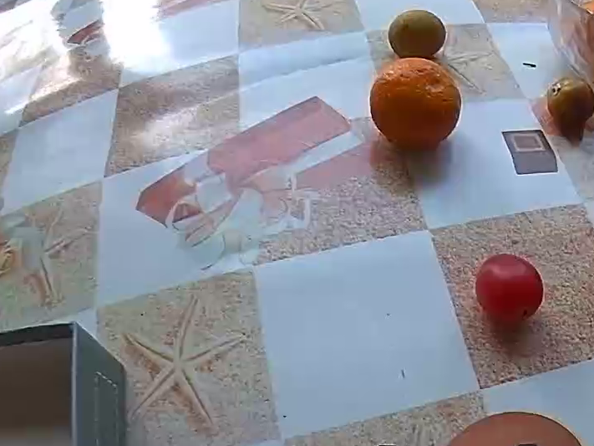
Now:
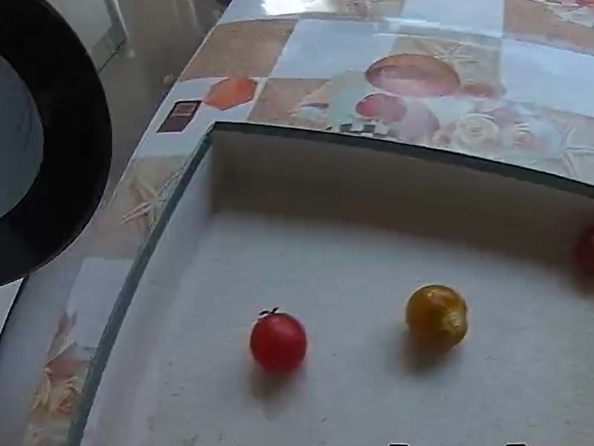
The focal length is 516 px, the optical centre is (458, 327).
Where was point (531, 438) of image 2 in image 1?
out of view
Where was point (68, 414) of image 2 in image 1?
out of view
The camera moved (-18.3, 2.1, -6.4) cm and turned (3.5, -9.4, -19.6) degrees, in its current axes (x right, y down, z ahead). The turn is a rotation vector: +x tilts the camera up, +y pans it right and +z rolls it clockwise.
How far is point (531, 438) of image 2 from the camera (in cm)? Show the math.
In image 1: out of view, so can't triangulate
Estimated depth ≈ 18.9 cm
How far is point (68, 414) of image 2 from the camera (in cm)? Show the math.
In image 1: out of view, so can't triangulate
Estimated depth ≈ 17.1 cm
